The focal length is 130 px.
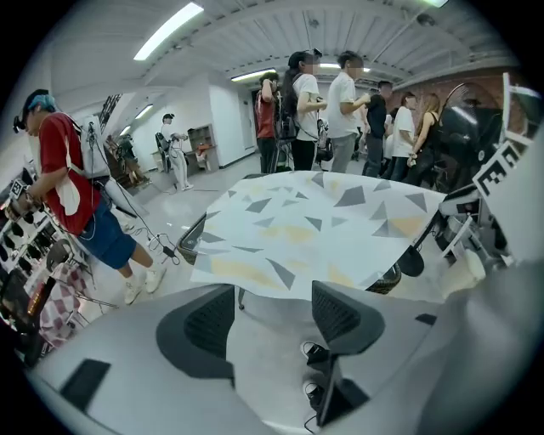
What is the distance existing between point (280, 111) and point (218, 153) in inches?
127.55

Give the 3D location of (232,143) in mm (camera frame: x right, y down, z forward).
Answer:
(-1373, -2475, 3718)

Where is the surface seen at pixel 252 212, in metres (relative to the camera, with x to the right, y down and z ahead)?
(-0.077, -0.021, 0.448)

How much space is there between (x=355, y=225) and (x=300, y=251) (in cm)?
20.8

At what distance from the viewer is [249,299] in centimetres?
82.3

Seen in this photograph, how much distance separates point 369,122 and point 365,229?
6.061 feet

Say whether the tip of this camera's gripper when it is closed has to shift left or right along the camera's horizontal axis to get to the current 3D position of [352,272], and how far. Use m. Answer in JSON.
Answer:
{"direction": "right", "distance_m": 0.170}

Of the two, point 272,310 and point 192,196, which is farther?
point 192,196

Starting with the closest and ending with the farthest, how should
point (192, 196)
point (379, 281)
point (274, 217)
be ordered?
point (379, 281), point (274, 217), point (192, 196)

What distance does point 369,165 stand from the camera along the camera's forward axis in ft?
5.001

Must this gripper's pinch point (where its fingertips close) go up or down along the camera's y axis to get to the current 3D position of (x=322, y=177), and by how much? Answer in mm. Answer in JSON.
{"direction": "up", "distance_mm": 229}

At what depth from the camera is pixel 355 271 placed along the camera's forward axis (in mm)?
254

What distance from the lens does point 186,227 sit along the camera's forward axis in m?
1.536

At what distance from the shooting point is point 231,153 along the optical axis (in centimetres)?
380.0

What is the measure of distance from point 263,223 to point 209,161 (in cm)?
373.3

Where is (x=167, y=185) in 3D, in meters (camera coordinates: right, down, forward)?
(-2.866, -0.893, 2.804)

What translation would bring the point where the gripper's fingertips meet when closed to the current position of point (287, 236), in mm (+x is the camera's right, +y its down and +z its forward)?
(28, -4, 240)

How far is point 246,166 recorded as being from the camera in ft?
11.983

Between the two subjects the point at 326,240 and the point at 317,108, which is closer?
the point at 326,240

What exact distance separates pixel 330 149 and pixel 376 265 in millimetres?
2623

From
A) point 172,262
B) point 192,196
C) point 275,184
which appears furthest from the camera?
point 192,196

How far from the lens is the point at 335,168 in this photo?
1249 millimetres

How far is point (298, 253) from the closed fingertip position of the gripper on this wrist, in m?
0.203

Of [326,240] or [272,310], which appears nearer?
[326,240]

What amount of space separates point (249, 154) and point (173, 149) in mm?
3201

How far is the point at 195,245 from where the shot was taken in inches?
13.40

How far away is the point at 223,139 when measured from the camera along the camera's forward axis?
329.0 centimetres
